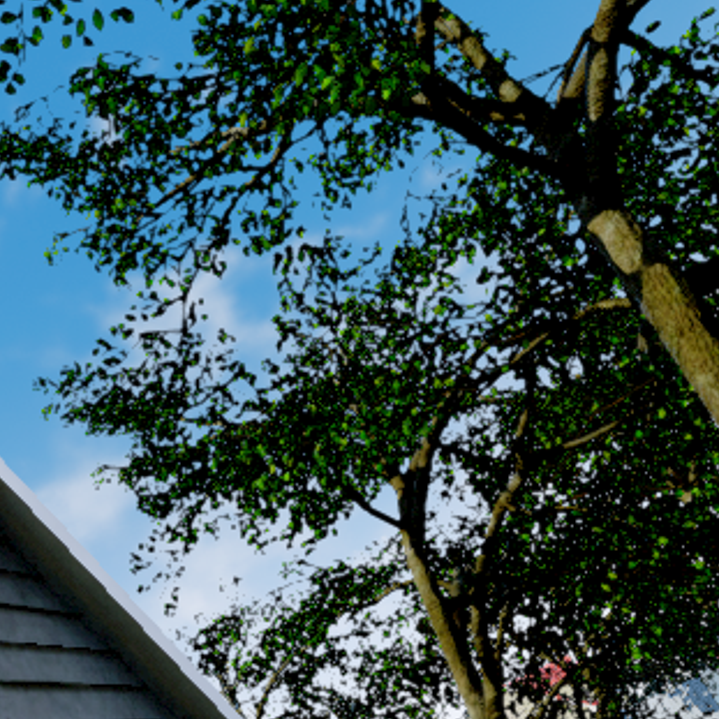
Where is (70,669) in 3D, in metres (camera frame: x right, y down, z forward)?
(-1.83, 1.96, 4.24)

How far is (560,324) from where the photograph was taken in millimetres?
9331

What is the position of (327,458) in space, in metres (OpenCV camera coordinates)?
(-0.46, 1.24, 8.96)

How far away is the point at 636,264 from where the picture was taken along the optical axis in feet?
23.0

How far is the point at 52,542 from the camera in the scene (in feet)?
14.7

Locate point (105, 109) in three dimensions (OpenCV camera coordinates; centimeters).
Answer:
(-221, -210, 627)

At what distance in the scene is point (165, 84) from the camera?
292 inches

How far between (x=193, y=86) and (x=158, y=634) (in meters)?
5.27

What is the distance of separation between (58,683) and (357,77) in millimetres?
5144

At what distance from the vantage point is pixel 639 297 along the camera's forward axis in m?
6.97

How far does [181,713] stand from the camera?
16.0ft

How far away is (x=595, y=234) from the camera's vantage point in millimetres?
7364

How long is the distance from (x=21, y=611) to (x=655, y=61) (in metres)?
8.26

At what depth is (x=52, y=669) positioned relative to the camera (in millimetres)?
4097

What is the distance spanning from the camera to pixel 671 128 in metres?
10.2

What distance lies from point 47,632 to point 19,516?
0.76 metres

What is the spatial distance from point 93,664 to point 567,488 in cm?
845
